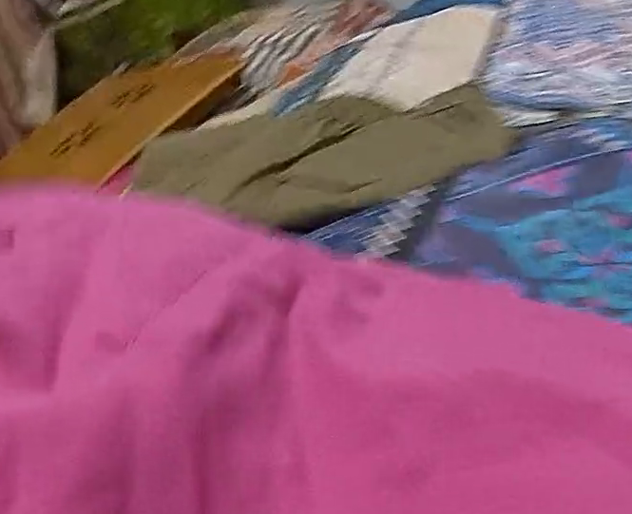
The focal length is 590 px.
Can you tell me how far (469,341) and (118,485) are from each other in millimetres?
100

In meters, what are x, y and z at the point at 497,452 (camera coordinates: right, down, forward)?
(0.043, 0.045, 0.127)

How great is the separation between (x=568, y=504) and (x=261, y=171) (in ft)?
1.223

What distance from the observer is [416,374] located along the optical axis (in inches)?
5.75

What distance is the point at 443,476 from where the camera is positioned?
0.123 meters

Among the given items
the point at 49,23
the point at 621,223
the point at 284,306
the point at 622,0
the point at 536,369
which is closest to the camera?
the point at 536,369

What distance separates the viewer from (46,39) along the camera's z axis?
1624 mm

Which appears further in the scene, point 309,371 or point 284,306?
point 284,306

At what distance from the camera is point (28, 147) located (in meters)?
0.875

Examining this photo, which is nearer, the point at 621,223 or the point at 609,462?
the point at 609,462

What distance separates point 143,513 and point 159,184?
397 mm

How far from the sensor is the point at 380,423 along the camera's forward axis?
0.447 ft

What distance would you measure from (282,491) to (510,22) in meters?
0.645

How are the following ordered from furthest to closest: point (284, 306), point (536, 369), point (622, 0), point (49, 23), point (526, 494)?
point (49, 23) > point (622, 0) > point (284, 306) > point (536, 369) > point (526, 494)

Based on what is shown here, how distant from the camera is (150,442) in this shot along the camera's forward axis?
129 millimetres

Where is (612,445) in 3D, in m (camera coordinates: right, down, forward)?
(0.074, 0.044, 0.127)

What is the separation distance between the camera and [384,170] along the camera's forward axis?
414mm

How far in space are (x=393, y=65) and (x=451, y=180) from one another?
0.338 m

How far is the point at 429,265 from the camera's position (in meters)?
0.293

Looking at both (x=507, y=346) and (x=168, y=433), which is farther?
(x=507, y=346)

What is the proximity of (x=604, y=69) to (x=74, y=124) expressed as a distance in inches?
29.63

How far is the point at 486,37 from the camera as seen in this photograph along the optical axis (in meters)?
0.617

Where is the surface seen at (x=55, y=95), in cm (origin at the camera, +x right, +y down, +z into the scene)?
(-80.6, -54.9, 168.4)
